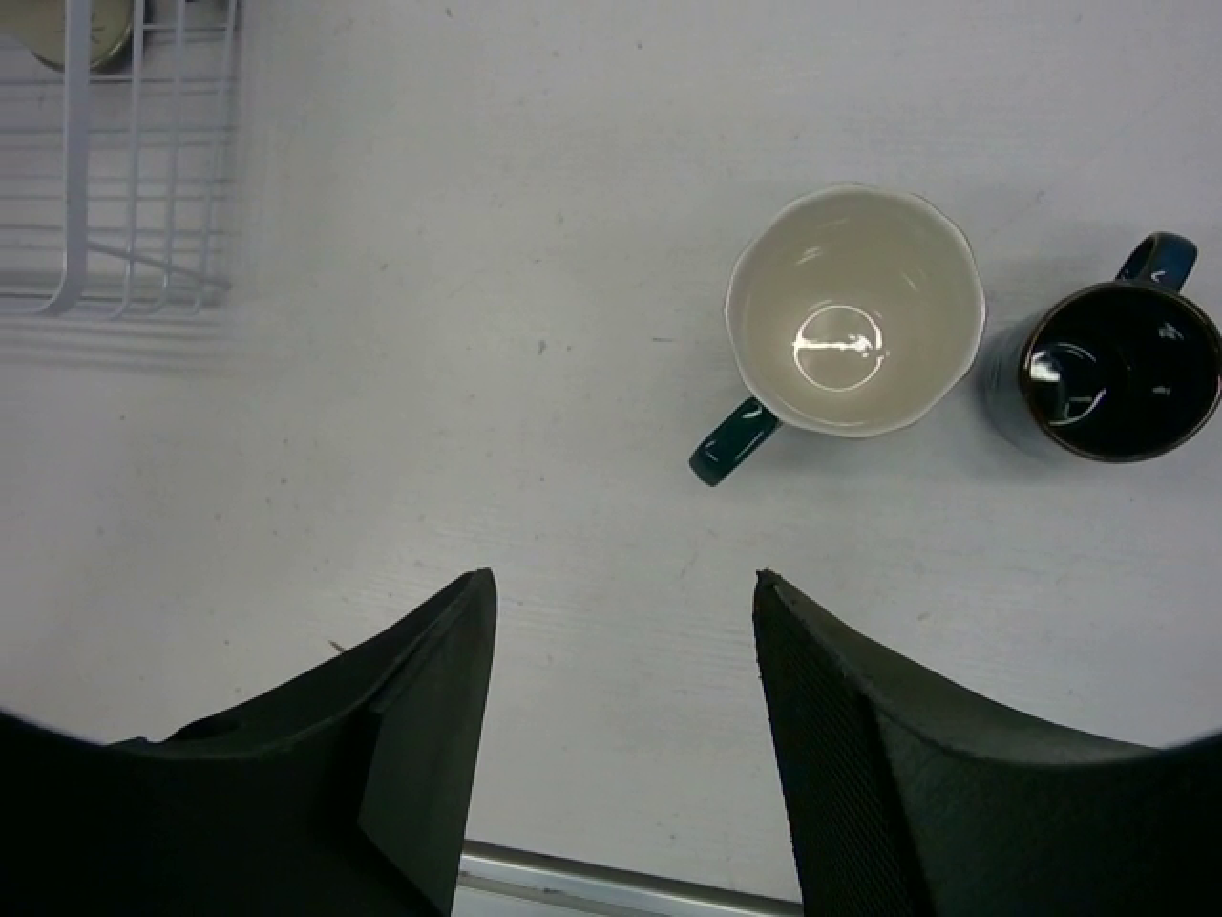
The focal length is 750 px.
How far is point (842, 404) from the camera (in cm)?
34.3
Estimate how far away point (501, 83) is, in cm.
38.3
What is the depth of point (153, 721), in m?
0.444
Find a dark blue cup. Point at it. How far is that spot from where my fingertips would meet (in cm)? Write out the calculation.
Where the fingertips would meet: at (619, 561), depth ≈ 14.9 cm
Dark blue cup: at (1117, 373), depth ≈ 30.7 cm
Forward = object depth - fingertip depth = 30.7 - 14.9 = 15.8 cm
Right of the fingertips ≈ 20.4 cm
Down from the fingertips ≈ -5.8 cm
Straight-line distance = sqrt(forward^2 + right^2 + down^2) = sqrt(15.8^2 + 20.4^2 + (-5.8)^2) = 26.4 cm
